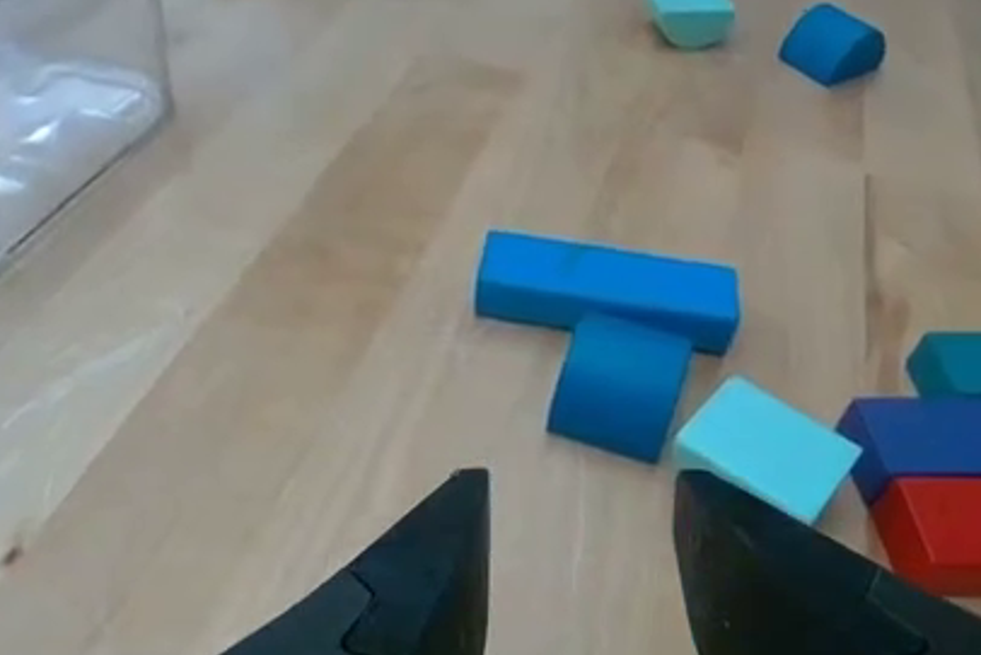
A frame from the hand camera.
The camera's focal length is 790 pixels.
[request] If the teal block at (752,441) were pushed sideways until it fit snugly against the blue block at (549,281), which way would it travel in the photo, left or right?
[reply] Left
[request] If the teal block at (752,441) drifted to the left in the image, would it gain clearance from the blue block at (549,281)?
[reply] No
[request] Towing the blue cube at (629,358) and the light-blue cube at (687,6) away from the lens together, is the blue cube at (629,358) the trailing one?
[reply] Yes
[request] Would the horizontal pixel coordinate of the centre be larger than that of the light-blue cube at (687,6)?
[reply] No
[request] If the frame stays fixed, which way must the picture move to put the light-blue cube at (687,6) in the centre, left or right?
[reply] Left
